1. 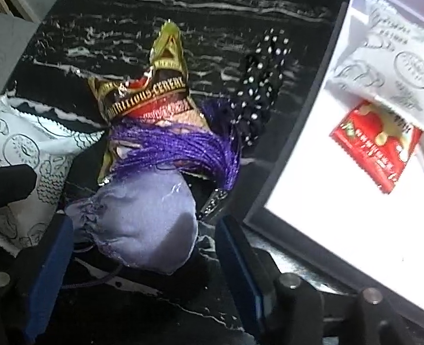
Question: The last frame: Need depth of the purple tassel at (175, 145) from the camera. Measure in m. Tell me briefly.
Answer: The purple tassel at (175, 145) sits about 0.150m away.

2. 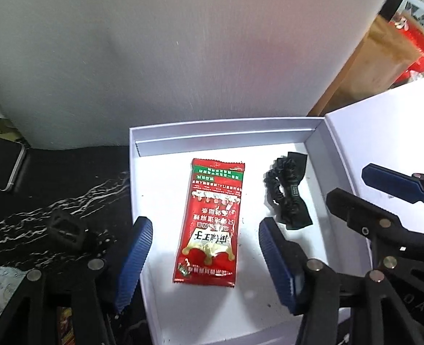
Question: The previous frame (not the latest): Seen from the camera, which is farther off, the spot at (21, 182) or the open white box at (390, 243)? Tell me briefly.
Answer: The open white box at (390, 243) sits farther back.

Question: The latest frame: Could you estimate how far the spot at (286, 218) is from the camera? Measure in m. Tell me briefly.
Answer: Looks like 0.243m.

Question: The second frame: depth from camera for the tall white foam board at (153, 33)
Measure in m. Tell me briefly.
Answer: Roughly 0.145m.

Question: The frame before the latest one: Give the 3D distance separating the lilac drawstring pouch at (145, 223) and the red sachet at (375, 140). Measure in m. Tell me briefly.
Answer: About 0.158m.

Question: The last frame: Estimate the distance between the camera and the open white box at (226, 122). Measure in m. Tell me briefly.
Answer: Depth: 0.236m.

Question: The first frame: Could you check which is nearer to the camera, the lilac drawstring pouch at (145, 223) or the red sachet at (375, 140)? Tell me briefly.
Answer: The lilac drawstring pouch is the nearer one.

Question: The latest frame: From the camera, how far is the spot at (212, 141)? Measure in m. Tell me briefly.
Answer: Close to 0.259m.

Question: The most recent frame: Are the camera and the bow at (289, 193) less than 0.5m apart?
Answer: yes

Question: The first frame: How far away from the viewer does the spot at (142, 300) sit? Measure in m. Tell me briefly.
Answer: It's about 0.168m away.

